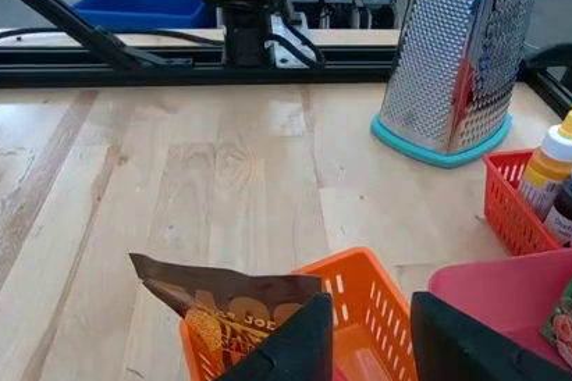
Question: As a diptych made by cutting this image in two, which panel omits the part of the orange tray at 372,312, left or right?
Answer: Left

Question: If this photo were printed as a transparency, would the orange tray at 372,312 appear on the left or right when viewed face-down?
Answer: Left

